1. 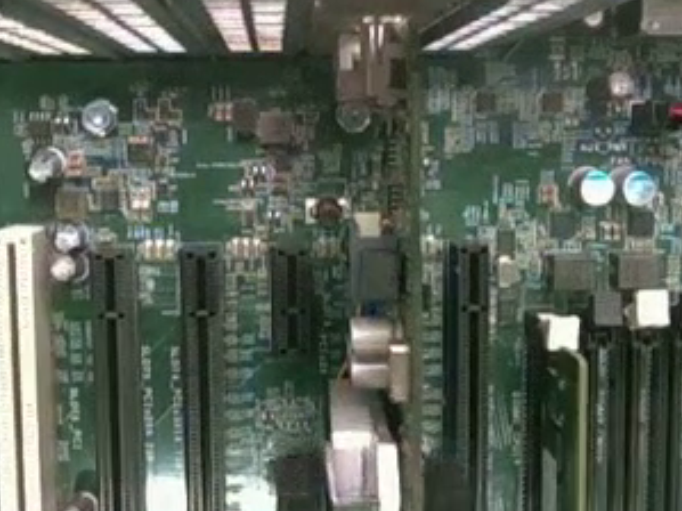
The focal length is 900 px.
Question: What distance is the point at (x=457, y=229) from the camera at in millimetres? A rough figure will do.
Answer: 212 mm

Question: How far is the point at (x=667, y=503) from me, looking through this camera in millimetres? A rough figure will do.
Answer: 221 mm

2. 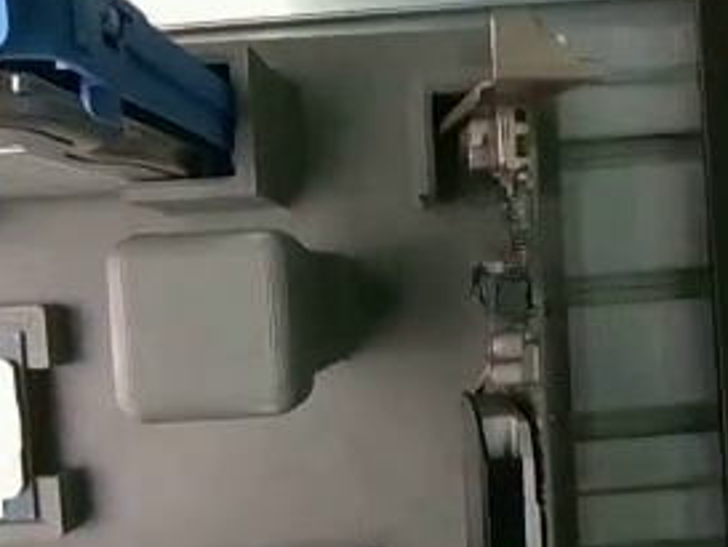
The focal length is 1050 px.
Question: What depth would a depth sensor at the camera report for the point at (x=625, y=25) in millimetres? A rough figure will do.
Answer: 296 mm

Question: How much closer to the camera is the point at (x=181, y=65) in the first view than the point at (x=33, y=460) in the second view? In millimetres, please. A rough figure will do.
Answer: 97 mm

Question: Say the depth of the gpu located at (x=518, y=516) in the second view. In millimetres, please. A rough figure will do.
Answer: 222 mm

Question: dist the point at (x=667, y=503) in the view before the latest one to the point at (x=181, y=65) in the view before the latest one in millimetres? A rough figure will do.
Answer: 155 mm

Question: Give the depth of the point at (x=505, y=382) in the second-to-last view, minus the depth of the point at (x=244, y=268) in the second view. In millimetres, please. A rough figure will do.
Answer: 55 mm

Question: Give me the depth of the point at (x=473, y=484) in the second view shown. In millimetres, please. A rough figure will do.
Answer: 234 mm

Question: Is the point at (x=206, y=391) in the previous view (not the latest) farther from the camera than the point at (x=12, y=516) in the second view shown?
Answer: no

